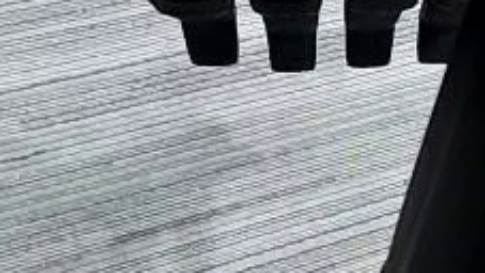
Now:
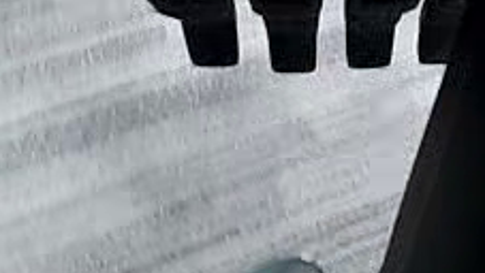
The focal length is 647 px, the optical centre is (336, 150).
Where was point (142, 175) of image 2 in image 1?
[255, 118]
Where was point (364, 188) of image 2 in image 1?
hidden
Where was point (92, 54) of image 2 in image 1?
hidden
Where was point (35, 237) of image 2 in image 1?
[156, 163]
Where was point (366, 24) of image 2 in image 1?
on the gripper
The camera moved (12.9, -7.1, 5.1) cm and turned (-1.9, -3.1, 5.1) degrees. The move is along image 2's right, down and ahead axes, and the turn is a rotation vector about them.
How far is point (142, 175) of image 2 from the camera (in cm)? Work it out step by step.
Same point in image 1: (255, 118)
Lens distortion: small
Without the rotation = (255, 118) rotated by (1.9, 3.1, -5.1) degrees = (287, 102)
Parallax in x = 287 − 142 = 145 px
Pixels from centre = 287 − 336 = -49 px
Depth = (focal length × move right − pixels from centre × move ahead) ÷ parallax = (647 × 12.9 − (-49) × 5.1) ÷ 145 = (8346.3 − (-249.9)) ÷ 145 = 8596.2 ÷ 145 = 59.3 cm
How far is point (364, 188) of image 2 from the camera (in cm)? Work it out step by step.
Same point in image 1: hidden, so can't triangulate
Estimated depth ≈ 62.2 cm
